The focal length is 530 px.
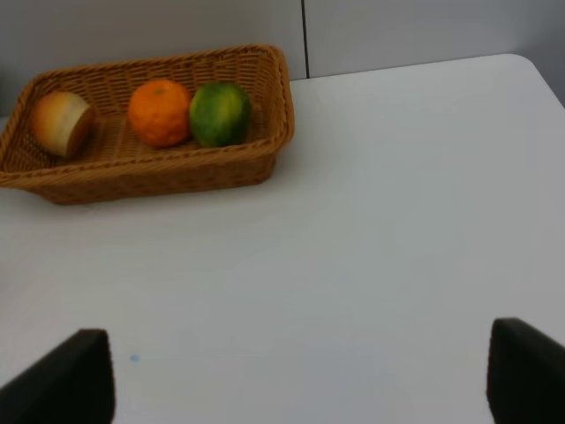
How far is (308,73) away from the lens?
27.39 inches

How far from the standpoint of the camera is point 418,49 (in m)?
0.674

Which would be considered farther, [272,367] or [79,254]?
[79,254]

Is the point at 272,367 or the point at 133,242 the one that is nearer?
the point at 272,367

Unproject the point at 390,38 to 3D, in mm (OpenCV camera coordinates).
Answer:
(134, -220, 662)

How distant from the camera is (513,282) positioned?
445 mm

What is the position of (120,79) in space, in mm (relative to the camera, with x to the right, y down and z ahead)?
(-194, -164, 644)

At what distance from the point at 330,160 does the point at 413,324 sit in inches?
8.44

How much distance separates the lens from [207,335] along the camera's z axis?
43.9 cm

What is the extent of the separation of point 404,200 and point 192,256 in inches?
8.33

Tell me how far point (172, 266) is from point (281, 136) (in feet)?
0.523

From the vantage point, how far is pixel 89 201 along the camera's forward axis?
1.836 ft

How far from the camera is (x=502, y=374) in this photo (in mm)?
112

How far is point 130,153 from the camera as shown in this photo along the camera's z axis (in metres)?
0.599

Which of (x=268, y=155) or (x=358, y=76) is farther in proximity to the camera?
(x=358, y=76)

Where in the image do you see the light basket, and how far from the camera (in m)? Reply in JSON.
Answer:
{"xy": [151, 173], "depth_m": 0.517}

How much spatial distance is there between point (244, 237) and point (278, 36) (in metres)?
0.282

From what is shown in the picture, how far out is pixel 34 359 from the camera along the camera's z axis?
0.438 m
